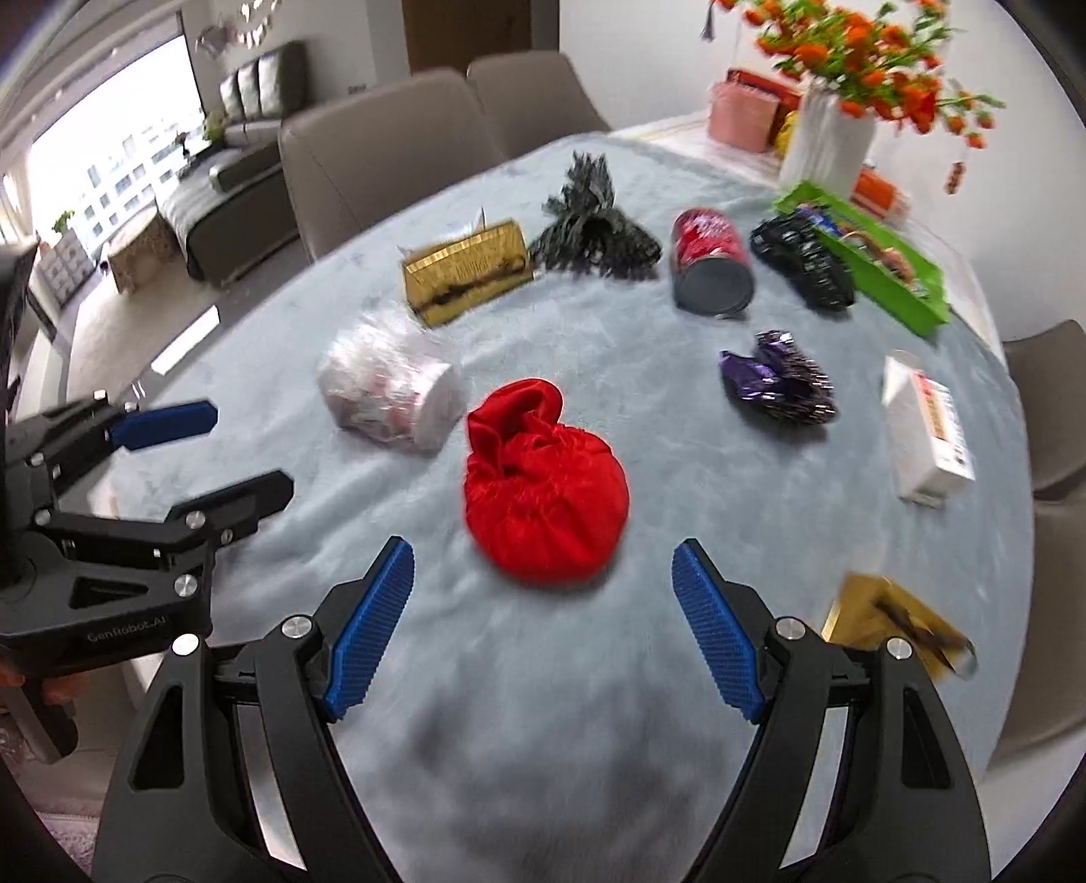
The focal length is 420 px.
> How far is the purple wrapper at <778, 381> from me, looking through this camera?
roughly 23.3 centimetres
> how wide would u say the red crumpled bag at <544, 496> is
roughly 8.9 centimetres
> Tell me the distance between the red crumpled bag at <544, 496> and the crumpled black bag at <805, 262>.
roughly 32.7 centimetres
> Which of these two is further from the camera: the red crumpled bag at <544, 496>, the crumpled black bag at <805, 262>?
the crumpled black bag
